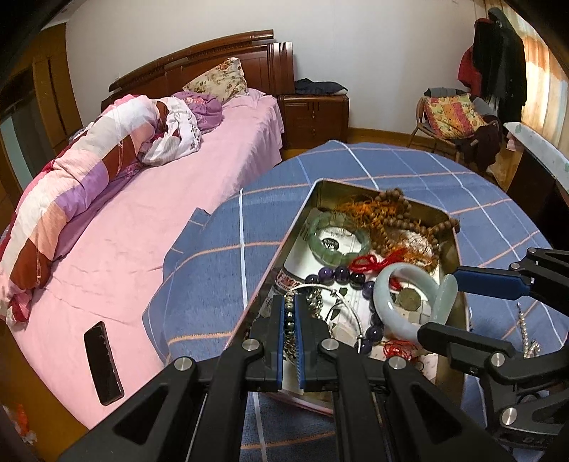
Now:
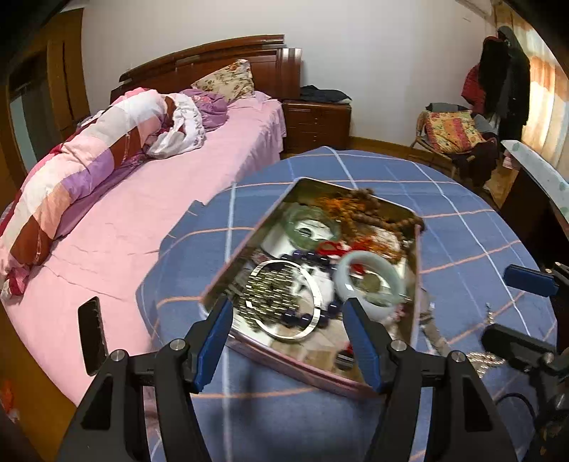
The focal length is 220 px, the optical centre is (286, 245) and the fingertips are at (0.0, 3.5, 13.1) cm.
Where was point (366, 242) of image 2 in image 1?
[400, 251]
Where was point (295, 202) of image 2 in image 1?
[314, 208]
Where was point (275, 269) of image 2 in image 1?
[305, 294]
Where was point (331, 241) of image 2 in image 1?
[364, 254]
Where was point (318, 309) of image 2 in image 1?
[359, 339]
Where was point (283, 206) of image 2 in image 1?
[304, 214]
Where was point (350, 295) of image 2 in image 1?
[392, 317]
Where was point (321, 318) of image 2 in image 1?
[362, 348]
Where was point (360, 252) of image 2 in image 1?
[397, 265]
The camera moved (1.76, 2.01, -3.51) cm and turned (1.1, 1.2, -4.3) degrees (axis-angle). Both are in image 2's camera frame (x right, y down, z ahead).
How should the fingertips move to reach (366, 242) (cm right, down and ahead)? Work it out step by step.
Match in image 1: (400, 251)
Lens distortion: too large to triangulate
Depth by eye ≈ 22.9 cm
Right of the camera ≈ 8.7 cm
Down from the camera ≈ -0.3 cm
Offset = (right, down, depth) - fingertips = (8.7, -0.3, 22.9) - (0.0, 3.5, 13.1) = (8.7, -3.8, 9.8) cm
Is that point where the fingertips would close? no
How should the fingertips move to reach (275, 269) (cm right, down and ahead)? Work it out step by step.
Match in image 1: (305, 294)
Lens distortion: small
Corrected for the turn = (305, 294) rotated by (-1.1, -1.2, 4.3) degrees = (297, 299)
Disparity in y = 299 - 269 = 30 px
Pixels from centre = 299 - 245 = 54 px
Depth = (focal length * move down - pixels from centre * move ahead) / disparity = (220 * 2.01 - 54 * (-3.51)) / 30 = (442.2 - (-189.54)) / 30 = 631.74 / 30 = 21.1 cm
Right of the camera = (x - centre x) * depth / focal length = (275 - 286) * 21.1 / 220 = -1.1 cm
Down from the camera = (y - centre y) * depth / focal length = (269 - 245) * 21.1 / 220 = 2.3 cm
Offset = (right, down, depth) - fingertips = (-1.1, 2.3, 21.1) - (0.0, 3.5, 13.1) = (-1.1, -1.2, 8.0) cm
Is that point where the fingertips would close? no
